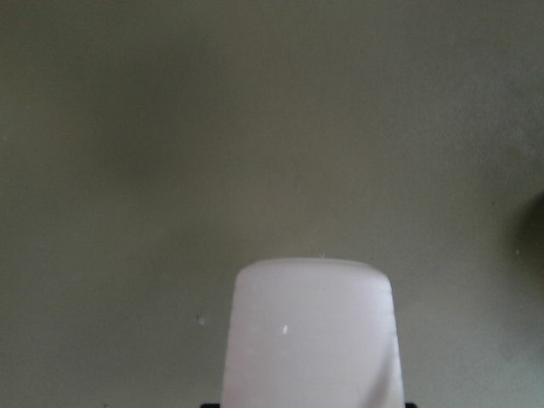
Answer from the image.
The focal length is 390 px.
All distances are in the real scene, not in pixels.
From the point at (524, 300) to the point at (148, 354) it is 23 cm.
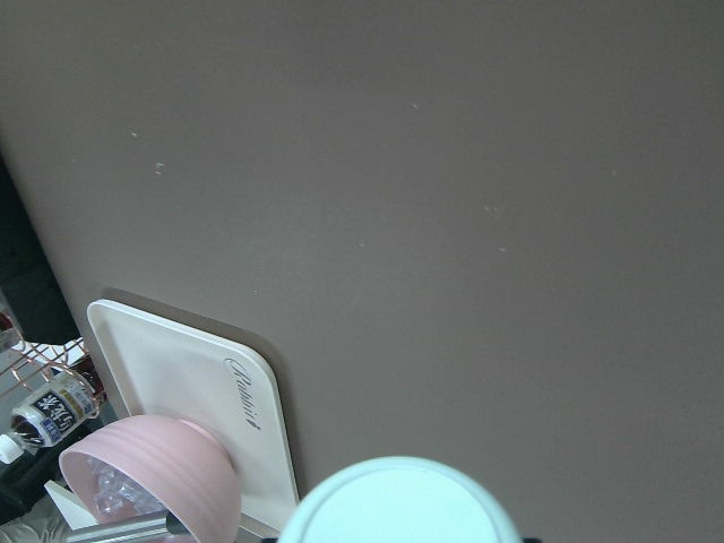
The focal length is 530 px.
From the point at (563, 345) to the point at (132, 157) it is 32 cm.
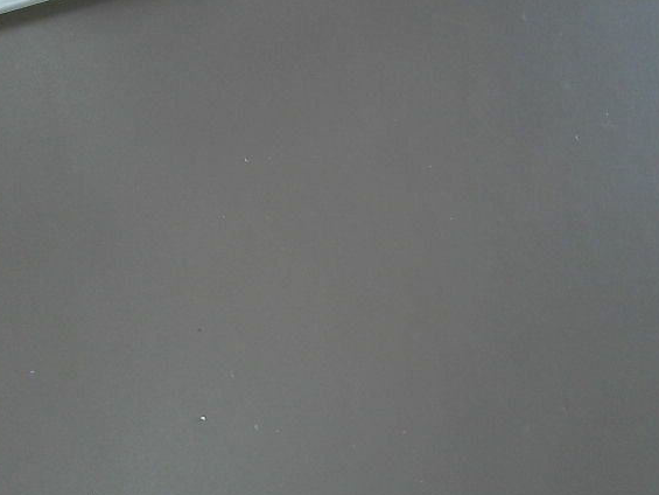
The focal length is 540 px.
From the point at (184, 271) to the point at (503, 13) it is 28 cm.
